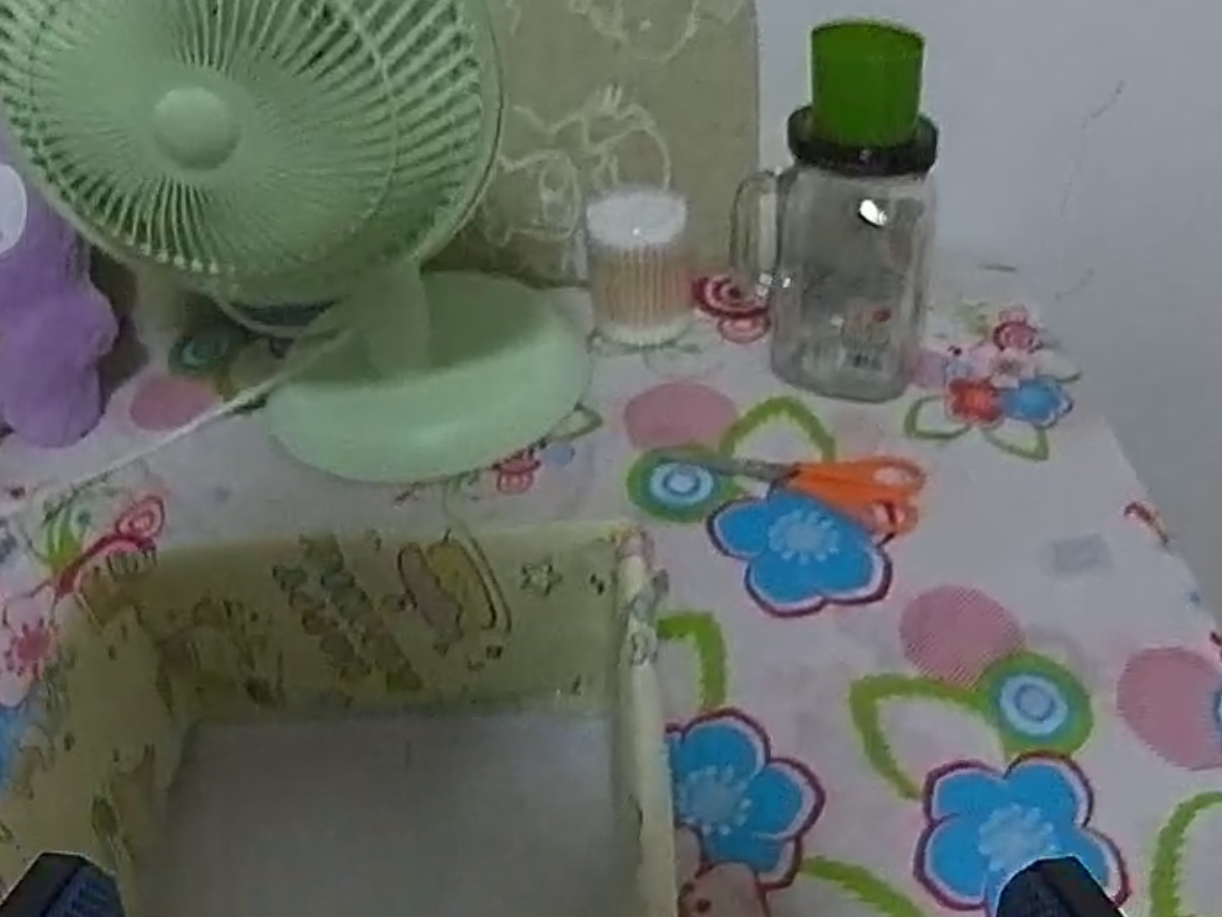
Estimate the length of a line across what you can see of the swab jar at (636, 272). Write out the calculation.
True size ≈ 8.8 cm
Edge pixels: (633, 186), (639, 344)
Apparent size = √((639 - 633)² + (344 - 186)²) = 158 px
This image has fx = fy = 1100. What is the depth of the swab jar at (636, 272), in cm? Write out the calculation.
Distance from the camera = focal length × true size / apparent size = 1100 × 8.8 / 158 = 61.3 cm
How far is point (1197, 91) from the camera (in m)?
0.562
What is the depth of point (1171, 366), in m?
0.710
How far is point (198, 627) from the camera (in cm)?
38.7
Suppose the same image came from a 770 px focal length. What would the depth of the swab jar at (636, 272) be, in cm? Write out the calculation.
Distance from the camera = focal length × true size / apparent size = 770 × 8.8 / 158 = 42.9 cm
